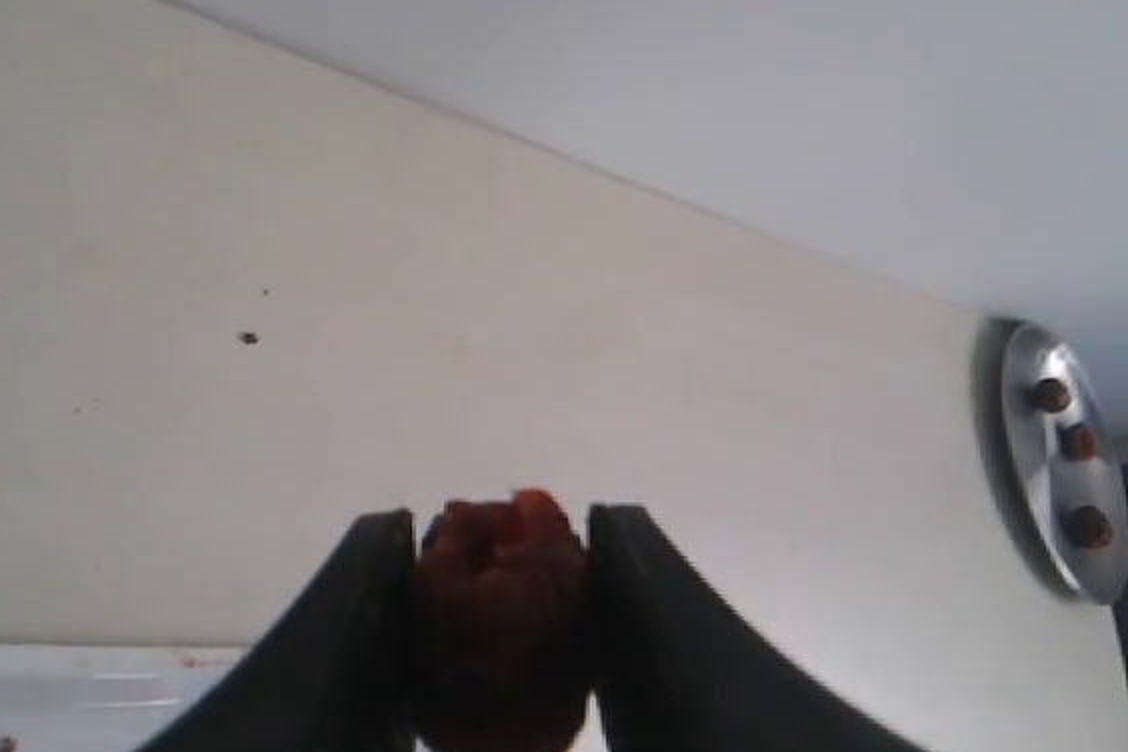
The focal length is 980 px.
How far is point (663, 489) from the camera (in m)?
0.44
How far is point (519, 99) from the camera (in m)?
0.41
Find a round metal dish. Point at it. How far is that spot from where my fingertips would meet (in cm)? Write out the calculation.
Where the fingertips would meet: pixel (497, 582), depth ≈ 12.0 cm
Round metal dish: pixel (1059, 483), depth ≈ 76.0 cm
Forward = object depth - fingertip depth = 76.0 - 12.0 = 64.0 cm
Right of the fingertips ≈ 43.8 cm
Down from the fingertips ≈ 9.3 cm
Straight-line distance = √(forward² + right² + down²) = √(64.0² + 43.8² + 9.3²) = 78.1 cm
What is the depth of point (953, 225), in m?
0.58
